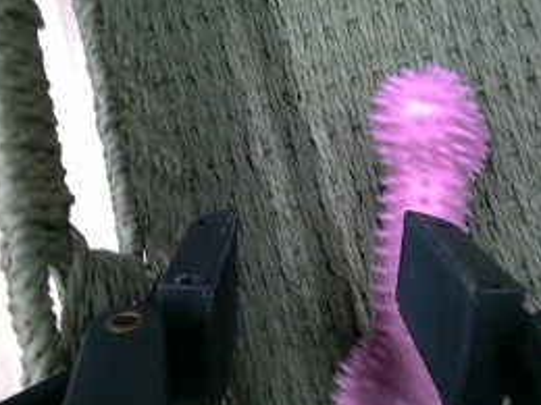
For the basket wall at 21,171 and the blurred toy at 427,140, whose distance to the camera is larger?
blurred toy

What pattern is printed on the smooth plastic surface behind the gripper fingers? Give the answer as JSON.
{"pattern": null, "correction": "The surface behind the gripper fingers is woven, not smooth plastic."}

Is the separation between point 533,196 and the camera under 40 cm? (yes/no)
yes

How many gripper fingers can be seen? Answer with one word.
Two

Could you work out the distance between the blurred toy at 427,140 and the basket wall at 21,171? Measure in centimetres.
14.4

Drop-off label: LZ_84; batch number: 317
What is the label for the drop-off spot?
The drop-off label is LZ_84.

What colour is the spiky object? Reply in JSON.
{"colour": "pink"}

